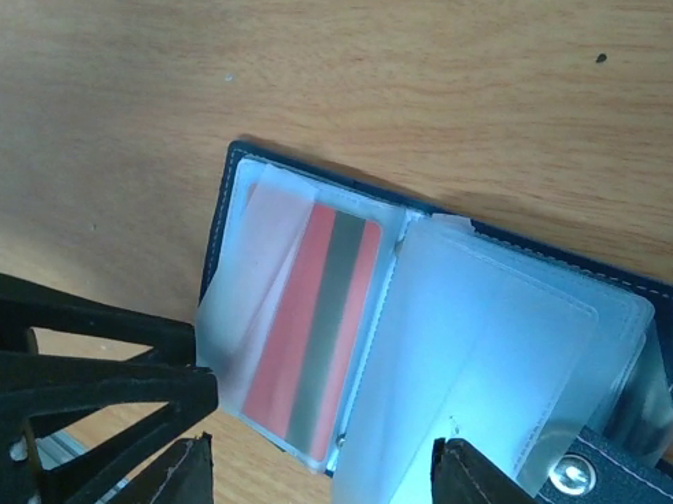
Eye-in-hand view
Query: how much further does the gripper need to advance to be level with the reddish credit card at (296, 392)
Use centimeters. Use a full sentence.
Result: For the fingertips to be even with the reddish credit card at (296, 392), the arm must advance 7.9 cm.
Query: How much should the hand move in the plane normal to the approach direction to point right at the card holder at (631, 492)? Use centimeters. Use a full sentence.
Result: The alignment correction needed for the card holder at (631, 492) in the gripper frame is 6.8 cm to the right and 2.2 cm down.
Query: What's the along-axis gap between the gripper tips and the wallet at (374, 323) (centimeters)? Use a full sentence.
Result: The approach-axis offset between the TCP and the wallet at (374, 323) is 7.2 cm.
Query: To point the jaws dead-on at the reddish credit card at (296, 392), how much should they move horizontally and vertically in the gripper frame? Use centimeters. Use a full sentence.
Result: To center the reddish credit card at (296, 392) on the tool axis, the gripper moves 0.9 cm to the left and 4.5 cm down.
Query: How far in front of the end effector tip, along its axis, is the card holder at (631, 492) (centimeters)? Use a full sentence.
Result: Along where the gripper points, the separation between its tips and the card holder at (631, 492) is 1.5 cm.
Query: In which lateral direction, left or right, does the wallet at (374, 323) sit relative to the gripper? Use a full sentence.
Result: With the gripper as reference, the wallet at (374, 323) sits to the right.
